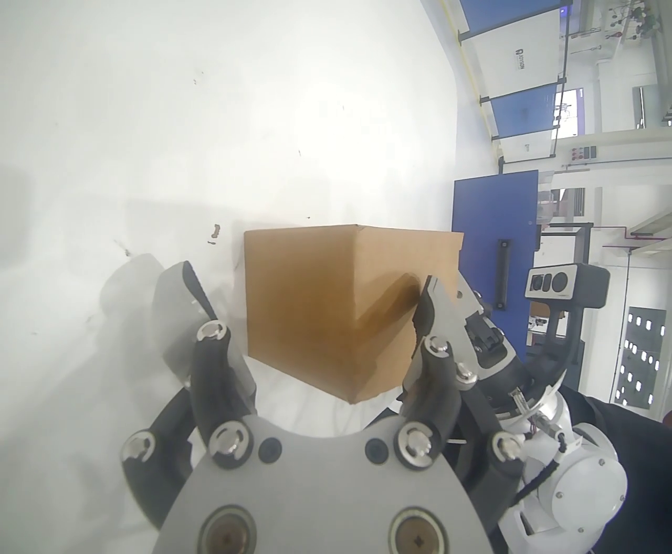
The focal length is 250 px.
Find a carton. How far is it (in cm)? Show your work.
Pixel: (326, 303)
Endpoints: (341, 398), (354, 224)
Size in the image = √((354 − 341)² + (398 − 224)²) = 174 px
Physical size ≈ 7.8 cm
Depth = focal length × physical size ÷ size in the image = 250 × 7.8 ÷ 174 = 11.2 cm
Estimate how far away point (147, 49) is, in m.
0.11
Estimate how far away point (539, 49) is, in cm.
271.9
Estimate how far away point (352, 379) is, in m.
0.11
